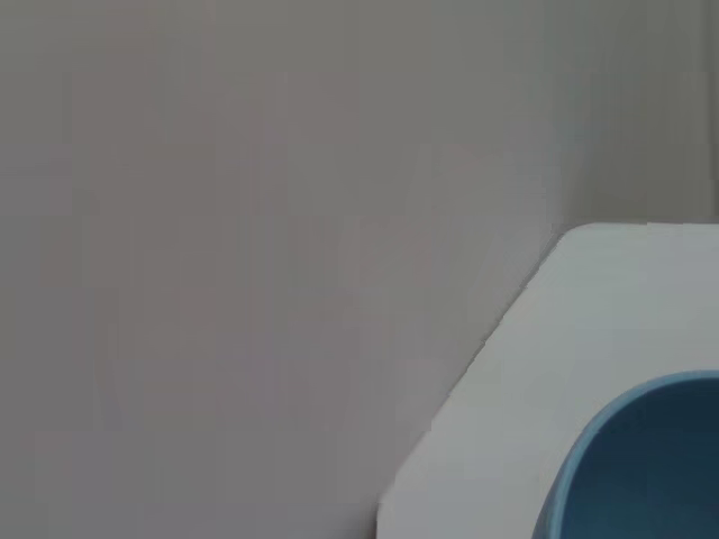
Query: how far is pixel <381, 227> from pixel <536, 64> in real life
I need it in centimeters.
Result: 26.7 cm.
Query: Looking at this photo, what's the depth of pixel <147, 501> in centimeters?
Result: 33.4 cm.
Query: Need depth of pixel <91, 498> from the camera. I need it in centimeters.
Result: 31.1 cm.
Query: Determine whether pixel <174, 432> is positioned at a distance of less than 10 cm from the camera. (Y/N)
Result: N.
